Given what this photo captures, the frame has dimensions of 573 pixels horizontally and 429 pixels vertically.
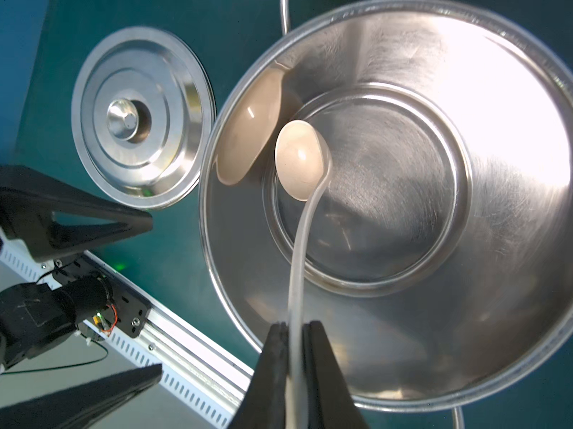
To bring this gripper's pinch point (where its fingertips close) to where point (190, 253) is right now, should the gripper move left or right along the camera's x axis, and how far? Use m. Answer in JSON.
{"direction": "left", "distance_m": 0.156}

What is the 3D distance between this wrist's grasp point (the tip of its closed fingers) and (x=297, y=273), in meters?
0.03

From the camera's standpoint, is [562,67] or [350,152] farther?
[350,152]

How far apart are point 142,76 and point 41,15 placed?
0.759 ft

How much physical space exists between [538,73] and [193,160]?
0.36 metres

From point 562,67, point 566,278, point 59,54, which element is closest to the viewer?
point 562,67

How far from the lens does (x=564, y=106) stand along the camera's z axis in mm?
136

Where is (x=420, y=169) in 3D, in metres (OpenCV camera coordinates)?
(0.169, -0.054, 0.300)

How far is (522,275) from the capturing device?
7.44 inches

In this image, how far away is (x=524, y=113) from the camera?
165 millimetres

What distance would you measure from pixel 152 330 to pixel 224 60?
426 millimetres

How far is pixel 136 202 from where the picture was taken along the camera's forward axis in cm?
39.8

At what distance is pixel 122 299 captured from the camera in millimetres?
423

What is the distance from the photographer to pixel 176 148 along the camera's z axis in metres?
0.36

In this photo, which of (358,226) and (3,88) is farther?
(3,88)

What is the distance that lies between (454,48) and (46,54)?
23.64 inches

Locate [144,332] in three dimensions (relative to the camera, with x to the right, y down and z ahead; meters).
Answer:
(-0.247, 0.190, 0.430)

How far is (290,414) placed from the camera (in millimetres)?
71

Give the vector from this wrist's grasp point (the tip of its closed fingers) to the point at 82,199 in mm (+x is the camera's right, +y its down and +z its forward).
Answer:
(-135, -56, 61)

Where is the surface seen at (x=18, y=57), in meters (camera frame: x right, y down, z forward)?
(-0.449, -0.245, 0.396)

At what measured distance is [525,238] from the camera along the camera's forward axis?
19.3 centimetres

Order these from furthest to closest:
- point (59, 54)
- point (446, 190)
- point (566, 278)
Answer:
point (59, 54)
point (446, 190)
point (566, 278)

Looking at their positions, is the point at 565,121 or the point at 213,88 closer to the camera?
the point at 565,121

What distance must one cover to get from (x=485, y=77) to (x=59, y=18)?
603mm

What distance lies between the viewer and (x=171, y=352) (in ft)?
1.39

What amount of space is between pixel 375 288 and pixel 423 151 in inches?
6.99

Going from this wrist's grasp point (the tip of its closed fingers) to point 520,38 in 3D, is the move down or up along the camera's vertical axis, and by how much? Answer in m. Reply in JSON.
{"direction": "up", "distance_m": 0.138}
